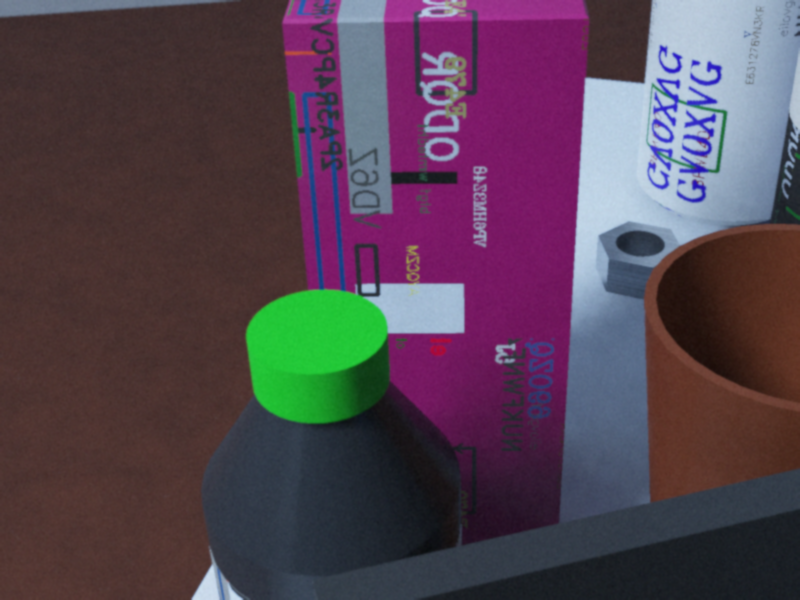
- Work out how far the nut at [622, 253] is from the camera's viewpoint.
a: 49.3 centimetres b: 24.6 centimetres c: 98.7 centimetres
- a
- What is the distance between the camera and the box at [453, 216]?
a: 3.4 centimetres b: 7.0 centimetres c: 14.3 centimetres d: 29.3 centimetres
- d
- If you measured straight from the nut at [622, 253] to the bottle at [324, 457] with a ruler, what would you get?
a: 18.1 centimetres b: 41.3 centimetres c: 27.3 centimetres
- c
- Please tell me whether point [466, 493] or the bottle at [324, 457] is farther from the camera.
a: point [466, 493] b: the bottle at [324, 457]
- a
